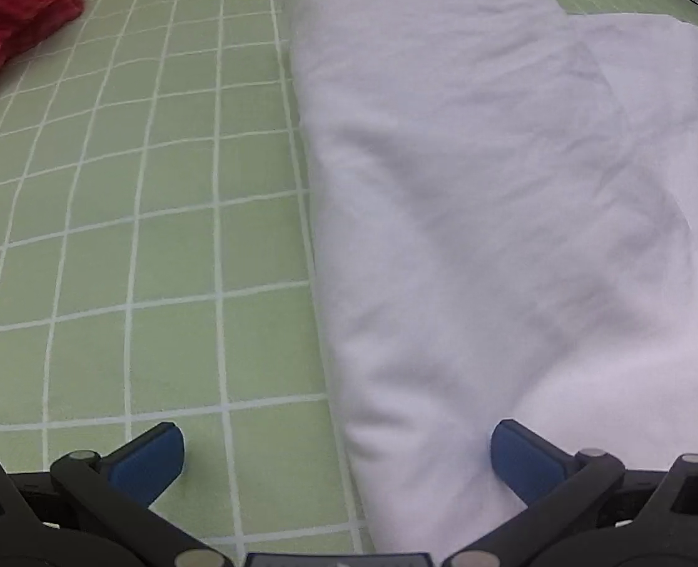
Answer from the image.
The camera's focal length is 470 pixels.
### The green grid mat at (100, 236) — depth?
19.7 centimetres or so.

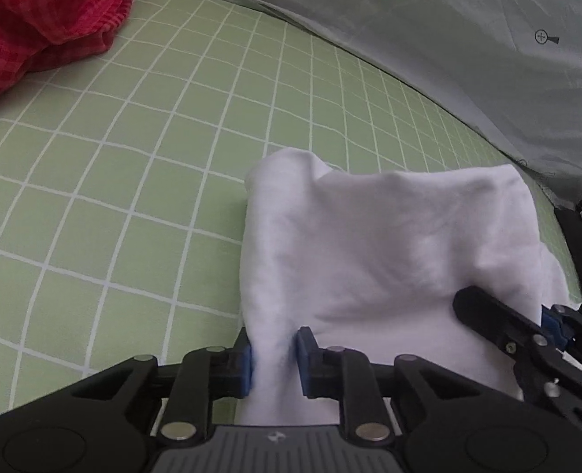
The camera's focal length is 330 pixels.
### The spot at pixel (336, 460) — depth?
5.0 centimetres or so.

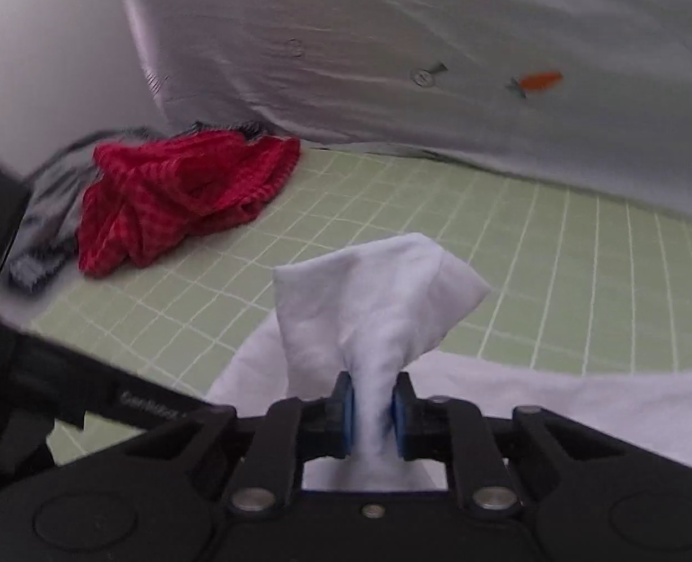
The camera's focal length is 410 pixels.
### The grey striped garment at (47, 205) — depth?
43.9 centimetres or so.

